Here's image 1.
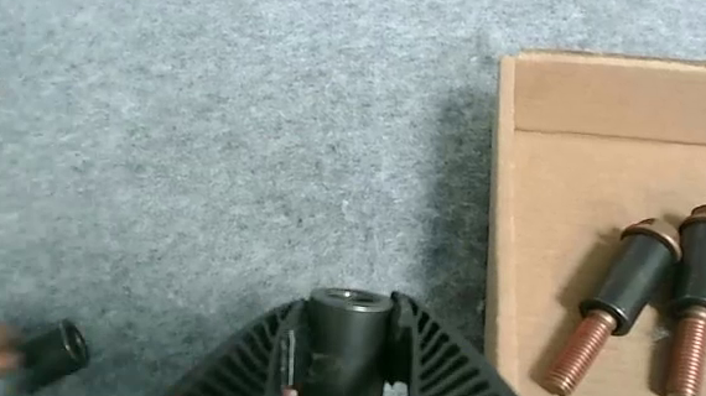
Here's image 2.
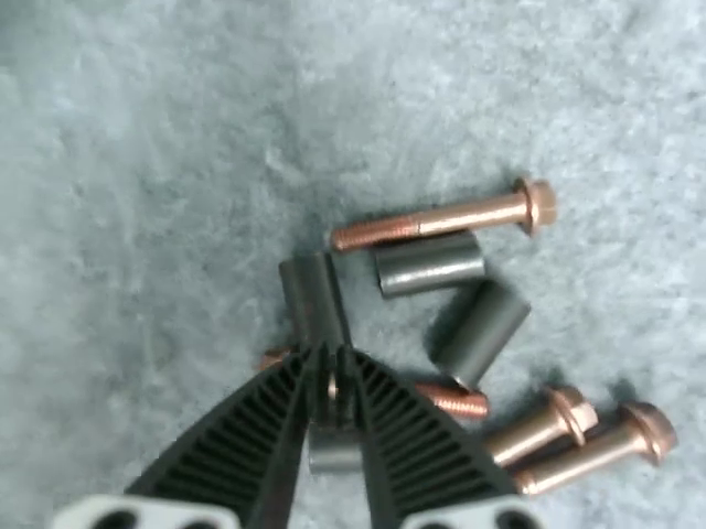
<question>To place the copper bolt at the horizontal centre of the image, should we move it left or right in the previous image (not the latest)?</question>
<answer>left</answer>
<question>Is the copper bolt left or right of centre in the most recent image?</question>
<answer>right</answer>
